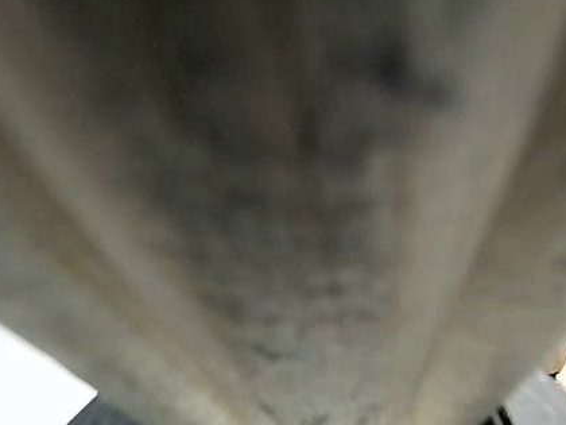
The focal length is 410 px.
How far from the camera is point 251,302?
1.73 inches

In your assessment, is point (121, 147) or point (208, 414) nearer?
point (121, 147)

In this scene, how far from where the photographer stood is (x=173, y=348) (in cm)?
5.1

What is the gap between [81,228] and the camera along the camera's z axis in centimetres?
4.2

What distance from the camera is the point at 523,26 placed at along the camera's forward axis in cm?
3.0

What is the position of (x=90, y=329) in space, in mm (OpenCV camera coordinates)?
(-21, 13, 47)

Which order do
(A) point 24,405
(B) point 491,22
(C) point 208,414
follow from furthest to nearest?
(A) point 24,405 → (C) point 208,414 → (B) point 491,22

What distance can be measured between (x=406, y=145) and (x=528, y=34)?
12 mm

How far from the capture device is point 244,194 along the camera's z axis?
0.121ft

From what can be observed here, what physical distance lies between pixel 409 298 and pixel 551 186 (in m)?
0.017

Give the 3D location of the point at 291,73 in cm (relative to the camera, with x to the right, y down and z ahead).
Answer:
(0.1, -1.0, 3.2)

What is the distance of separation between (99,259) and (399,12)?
0.035 meters

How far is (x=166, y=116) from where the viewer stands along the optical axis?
0.114 feet

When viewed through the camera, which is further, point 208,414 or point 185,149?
point 208,414

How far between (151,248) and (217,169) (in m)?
0.012

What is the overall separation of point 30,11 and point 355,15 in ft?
0.075

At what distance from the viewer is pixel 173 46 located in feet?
0.108

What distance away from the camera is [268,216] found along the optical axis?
0.124 feet

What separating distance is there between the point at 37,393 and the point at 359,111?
26.8 centimetres

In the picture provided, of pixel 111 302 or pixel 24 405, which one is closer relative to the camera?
pixel 111 302

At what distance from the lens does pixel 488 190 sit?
0.120ft

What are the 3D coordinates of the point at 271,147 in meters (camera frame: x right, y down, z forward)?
(-0.001, -0.005, 0.035)

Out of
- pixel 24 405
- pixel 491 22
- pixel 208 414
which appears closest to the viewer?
pixel 491 22
